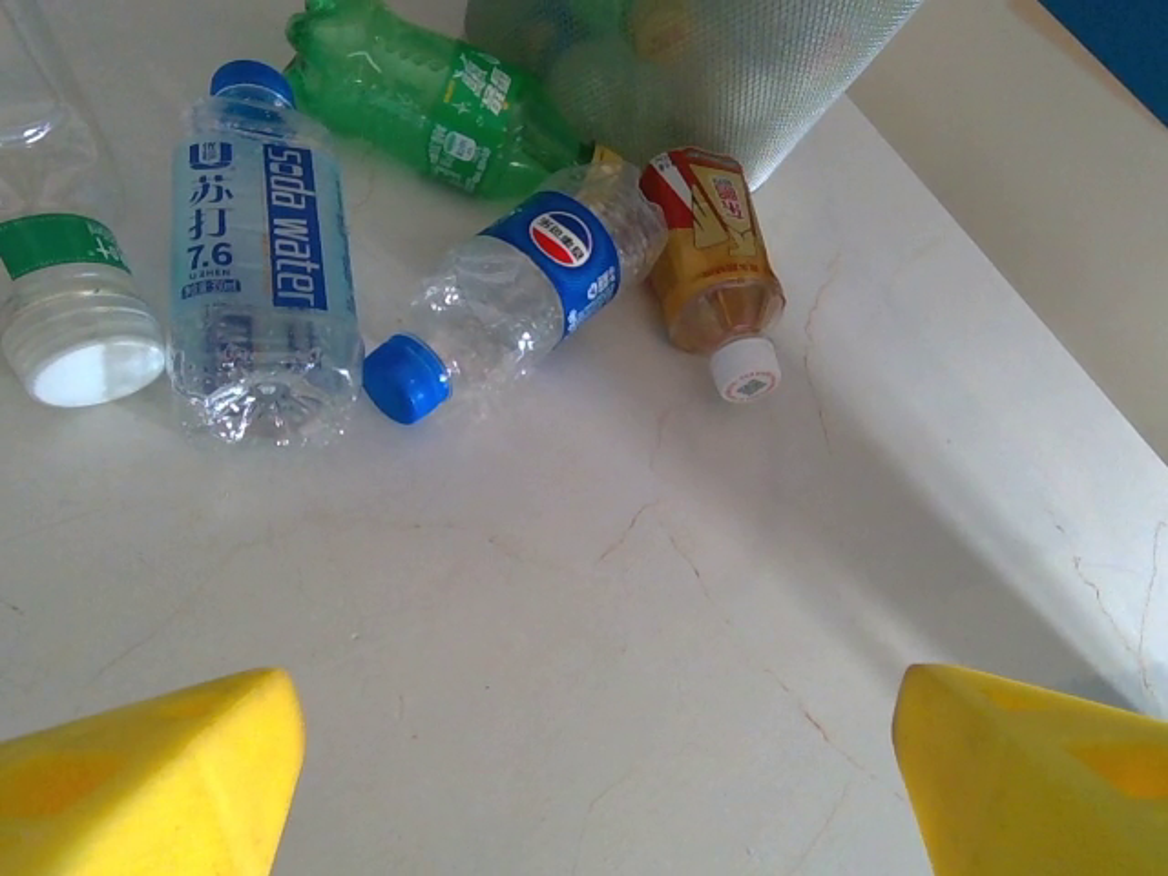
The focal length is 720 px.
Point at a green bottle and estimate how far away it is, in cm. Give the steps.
Pixel: (440, 104)
Edge pixels: (411, 164), (469, 46)
Span in the image = sqrt((469 - 411)^2 + (164 - 46)^2) = 131 px
Real span ≈ 5.8 cm
Depth = focal length * real span / span in the image = 720 * 5.8 / 131 = 31.9 cm
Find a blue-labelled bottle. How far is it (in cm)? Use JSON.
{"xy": [265, 354], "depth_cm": 21.1}
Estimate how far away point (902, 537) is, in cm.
36.6
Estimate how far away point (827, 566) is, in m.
0.33
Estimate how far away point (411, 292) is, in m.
0.31
